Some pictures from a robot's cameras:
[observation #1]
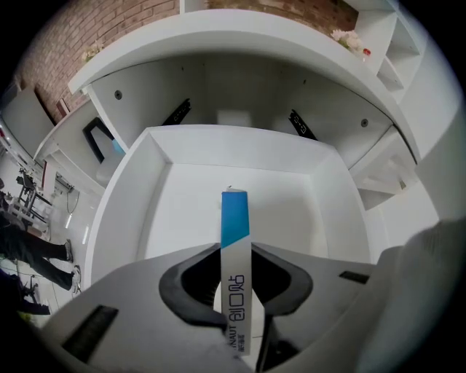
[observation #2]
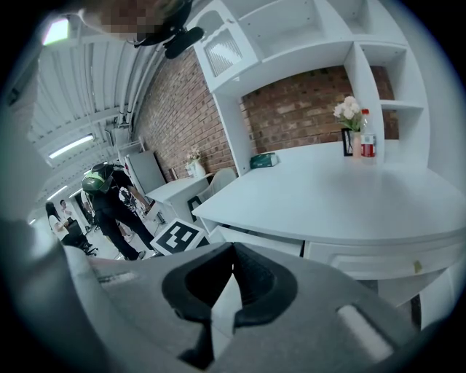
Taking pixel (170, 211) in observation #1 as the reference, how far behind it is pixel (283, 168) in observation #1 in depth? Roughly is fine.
around 5cm
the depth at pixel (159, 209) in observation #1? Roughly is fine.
around 17cm
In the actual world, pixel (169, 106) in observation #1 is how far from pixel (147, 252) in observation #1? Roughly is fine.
around 33cm
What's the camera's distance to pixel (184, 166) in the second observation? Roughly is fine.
around 156cm
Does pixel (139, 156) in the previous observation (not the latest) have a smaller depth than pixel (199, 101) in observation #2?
yes
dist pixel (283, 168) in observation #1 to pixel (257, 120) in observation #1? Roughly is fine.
around 34cm
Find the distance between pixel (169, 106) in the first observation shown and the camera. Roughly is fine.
around 23cm
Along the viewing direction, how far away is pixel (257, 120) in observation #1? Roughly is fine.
around 44cm
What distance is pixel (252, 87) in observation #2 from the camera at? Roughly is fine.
around 54cm
